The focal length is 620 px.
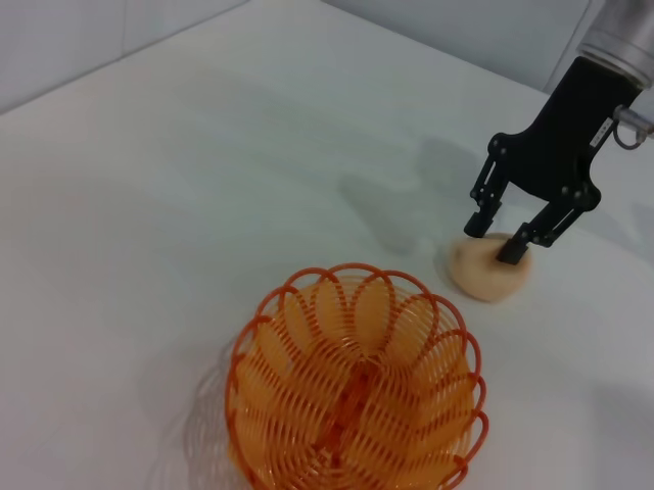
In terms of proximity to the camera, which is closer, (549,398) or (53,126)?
(549,398)

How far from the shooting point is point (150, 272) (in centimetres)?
40.7

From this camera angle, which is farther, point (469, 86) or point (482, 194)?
point (469, 86)

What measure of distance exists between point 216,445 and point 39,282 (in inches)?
5.86

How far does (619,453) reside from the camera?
39.9 cm

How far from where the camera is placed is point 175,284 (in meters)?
0.404

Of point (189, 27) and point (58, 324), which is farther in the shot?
point (189, 27)

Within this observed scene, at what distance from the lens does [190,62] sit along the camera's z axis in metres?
0.637

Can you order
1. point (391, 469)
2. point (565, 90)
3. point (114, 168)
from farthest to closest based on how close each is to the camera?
point (114, 168)
point (565, 90)
point (391, 469)

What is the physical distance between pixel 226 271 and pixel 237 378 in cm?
12.9

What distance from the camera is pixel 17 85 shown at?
49.6cm

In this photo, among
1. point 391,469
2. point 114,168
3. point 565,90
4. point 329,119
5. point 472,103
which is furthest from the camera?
point 472,103

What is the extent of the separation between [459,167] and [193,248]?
1.007 feet

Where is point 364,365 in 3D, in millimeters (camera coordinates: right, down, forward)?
(26, 71, 374)

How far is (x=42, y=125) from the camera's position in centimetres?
49.2

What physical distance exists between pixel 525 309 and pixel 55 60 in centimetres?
43.2

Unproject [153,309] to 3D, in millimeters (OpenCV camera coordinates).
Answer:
(-102, 38, 384)

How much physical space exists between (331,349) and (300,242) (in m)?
0.118

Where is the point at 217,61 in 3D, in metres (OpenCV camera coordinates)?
(-0.108, -0.195, 0.655)

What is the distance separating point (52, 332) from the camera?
35.3cm

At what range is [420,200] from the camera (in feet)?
1.841

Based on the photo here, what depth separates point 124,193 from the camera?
45.8cm

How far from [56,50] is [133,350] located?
296mm
